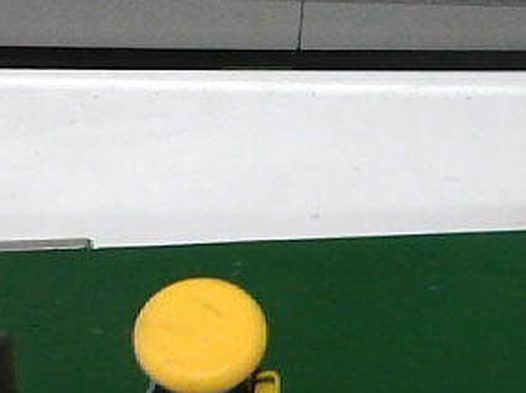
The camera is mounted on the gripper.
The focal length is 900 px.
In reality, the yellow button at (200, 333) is 3.7 centimetres wide.
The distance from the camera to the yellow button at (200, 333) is 25.8 centimetres.
